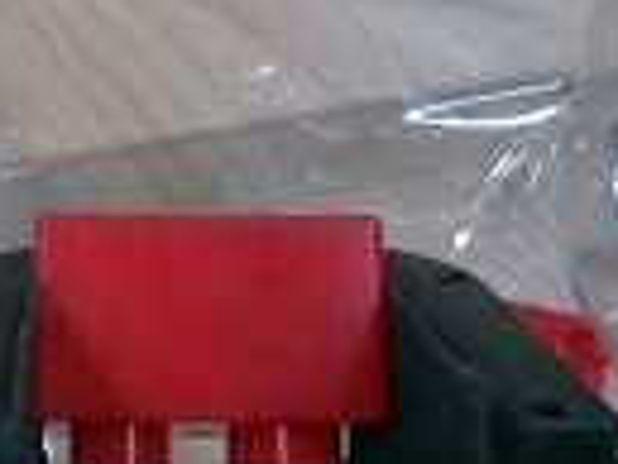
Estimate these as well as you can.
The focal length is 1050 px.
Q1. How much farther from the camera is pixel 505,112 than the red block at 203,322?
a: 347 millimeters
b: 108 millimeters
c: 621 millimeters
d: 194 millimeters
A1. d

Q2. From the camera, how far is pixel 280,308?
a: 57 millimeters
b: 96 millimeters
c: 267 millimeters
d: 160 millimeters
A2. b

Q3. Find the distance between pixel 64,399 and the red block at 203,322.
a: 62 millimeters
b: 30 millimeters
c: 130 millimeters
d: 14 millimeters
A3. d

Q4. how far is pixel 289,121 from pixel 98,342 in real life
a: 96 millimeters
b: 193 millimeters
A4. b

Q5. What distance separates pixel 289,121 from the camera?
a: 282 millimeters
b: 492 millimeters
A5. a

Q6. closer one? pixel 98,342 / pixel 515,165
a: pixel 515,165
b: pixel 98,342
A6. b

